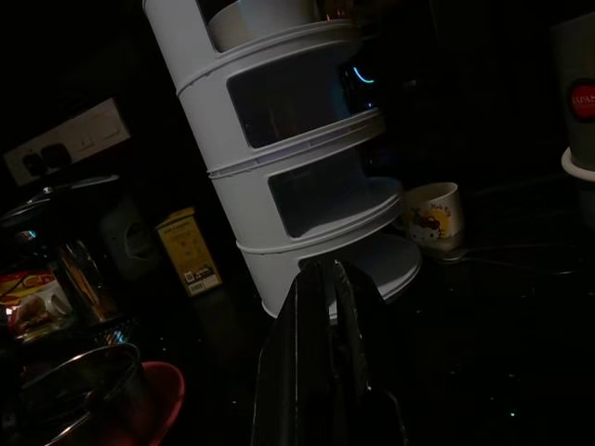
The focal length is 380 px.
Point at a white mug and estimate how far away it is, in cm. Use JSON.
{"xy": [432, 216], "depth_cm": 51.4}
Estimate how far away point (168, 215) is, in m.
0.725
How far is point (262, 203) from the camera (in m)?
0.425
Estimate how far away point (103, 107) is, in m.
0.727
